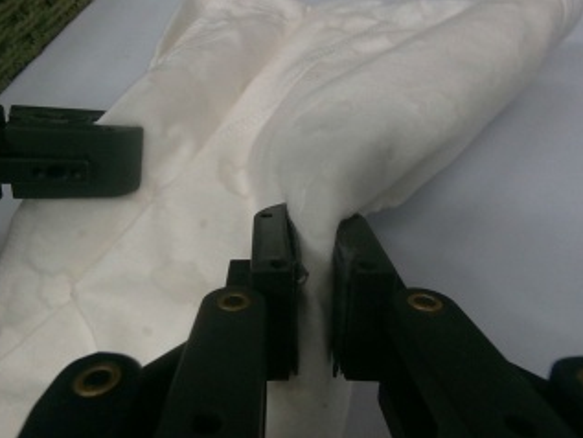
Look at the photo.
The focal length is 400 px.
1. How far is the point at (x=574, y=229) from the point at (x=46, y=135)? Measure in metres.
Just about 0.170 metres.
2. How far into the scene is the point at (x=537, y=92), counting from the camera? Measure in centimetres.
The point at (x=537, y=92) sits about 16.9 centimetres away.
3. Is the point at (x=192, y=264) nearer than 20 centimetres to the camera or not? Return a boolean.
true
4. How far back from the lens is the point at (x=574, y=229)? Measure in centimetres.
Close to 13.9 centimetres.
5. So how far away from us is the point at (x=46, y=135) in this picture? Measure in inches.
That's 4.4 inches.
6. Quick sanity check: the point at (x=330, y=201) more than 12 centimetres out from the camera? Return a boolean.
false
